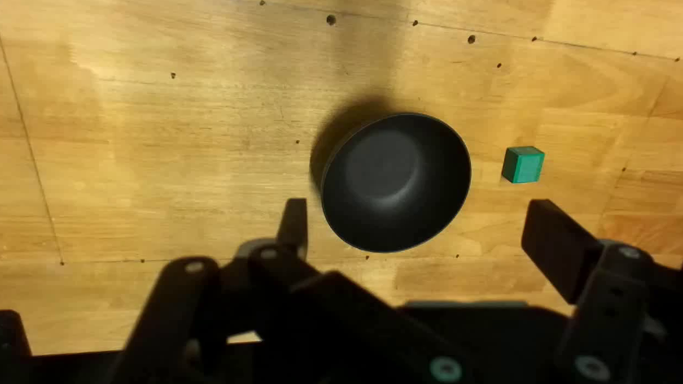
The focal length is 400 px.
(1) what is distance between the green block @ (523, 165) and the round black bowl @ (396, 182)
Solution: 15.5 cm
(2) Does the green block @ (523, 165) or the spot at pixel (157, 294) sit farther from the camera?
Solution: the green block @ (523, 165)
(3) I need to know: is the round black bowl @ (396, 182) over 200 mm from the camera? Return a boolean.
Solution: true
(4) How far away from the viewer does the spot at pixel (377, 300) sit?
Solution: 8.8 cm
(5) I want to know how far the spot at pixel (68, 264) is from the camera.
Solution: 46.1 cm
